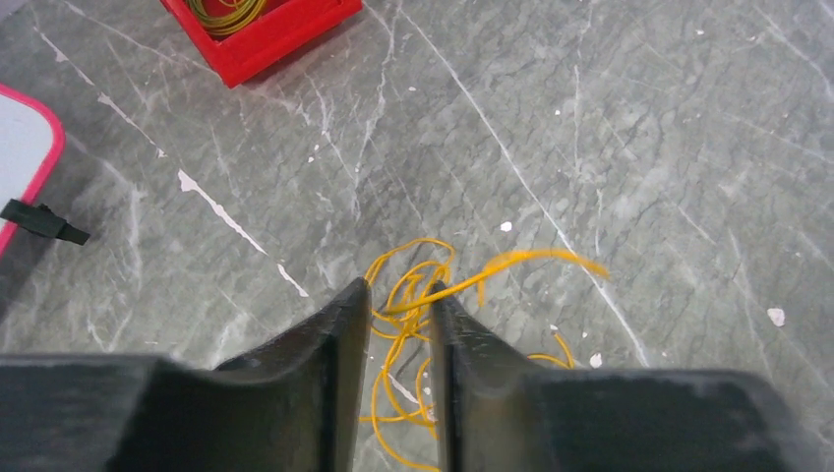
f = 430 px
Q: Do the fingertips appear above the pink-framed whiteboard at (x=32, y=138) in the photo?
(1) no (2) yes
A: 1
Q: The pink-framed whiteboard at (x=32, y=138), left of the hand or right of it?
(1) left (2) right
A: 1
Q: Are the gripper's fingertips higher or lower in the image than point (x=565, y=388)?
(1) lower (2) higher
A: 2
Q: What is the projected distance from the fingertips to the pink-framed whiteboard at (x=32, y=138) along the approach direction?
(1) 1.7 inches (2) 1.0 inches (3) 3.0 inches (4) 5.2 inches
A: 4
